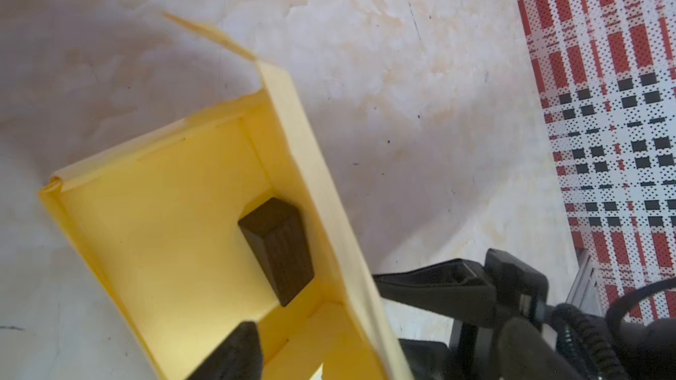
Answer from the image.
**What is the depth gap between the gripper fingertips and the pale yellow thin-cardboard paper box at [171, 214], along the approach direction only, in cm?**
Approx. 9.8 centimetres.

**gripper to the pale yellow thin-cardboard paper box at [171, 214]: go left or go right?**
Easy: left.

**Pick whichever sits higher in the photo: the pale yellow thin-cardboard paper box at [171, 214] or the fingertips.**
The pale yellow thin-cardboard paper box at [171, 214] is higher in the photo.

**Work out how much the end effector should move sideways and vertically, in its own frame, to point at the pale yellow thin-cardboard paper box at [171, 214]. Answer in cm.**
The gripper should go 11.7 centimetres to the left and 3.3 centimetres down.

